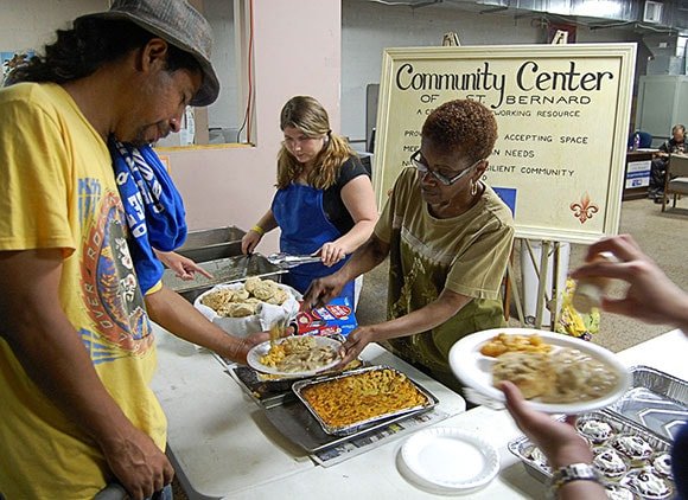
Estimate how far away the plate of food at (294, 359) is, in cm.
145.6
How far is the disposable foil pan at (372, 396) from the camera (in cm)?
133.6
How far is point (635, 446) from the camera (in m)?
1.181
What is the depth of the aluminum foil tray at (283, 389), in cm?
144.2
